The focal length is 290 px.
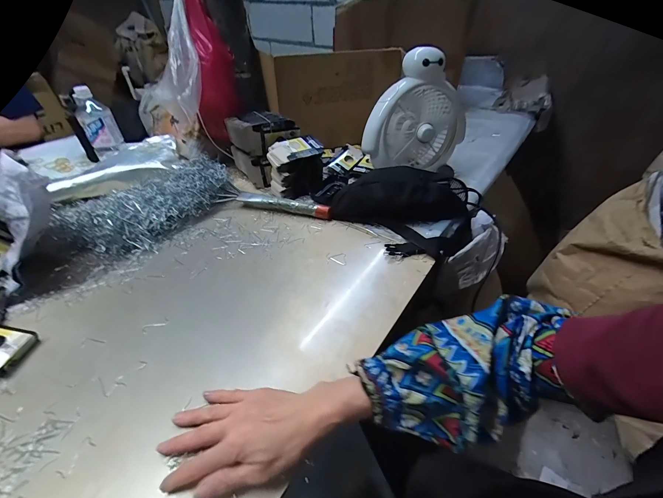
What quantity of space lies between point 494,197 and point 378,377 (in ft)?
4.35

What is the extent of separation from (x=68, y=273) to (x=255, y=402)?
17.02 inches

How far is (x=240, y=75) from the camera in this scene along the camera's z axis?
67.2 centimetres

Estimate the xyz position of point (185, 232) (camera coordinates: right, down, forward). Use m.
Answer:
(-0.293, -0.033, 0.584)

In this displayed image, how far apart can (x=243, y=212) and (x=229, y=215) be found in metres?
0.03

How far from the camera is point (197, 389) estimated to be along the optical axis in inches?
13.76

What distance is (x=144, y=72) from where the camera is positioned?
219.9 centimetres

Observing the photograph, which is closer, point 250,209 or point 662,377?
point 662,377

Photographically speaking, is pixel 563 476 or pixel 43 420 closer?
pixel 43 420

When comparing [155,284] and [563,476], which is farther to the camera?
[563,476]

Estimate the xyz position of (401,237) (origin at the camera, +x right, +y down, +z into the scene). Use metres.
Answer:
(0.135, -0.022, 0.563)

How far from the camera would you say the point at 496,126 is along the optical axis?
1044 millimetres

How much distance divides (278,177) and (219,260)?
237 millimetres

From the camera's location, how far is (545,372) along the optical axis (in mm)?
267

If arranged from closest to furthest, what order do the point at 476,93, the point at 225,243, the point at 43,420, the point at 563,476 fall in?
the point at 43,420, the point at 225,243, the point at 563,476, the point at 476,93

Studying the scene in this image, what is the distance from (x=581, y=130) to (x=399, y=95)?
3.602ft

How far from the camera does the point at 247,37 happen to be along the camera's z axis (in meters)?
0.67

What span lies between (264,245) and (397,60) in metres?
0.64

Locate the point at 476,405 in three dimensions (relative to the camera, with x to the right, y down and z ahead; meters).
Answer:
(0.134, 0.144, 0.269)

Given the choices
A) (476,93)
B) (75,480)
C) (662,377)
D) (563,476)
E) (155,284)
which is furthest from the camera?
(476,93)

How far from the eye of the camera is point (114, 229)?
51.4cm

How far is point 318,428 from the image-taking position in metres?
0.28

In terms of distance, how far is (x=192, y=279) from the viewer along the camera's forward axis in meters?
0.49
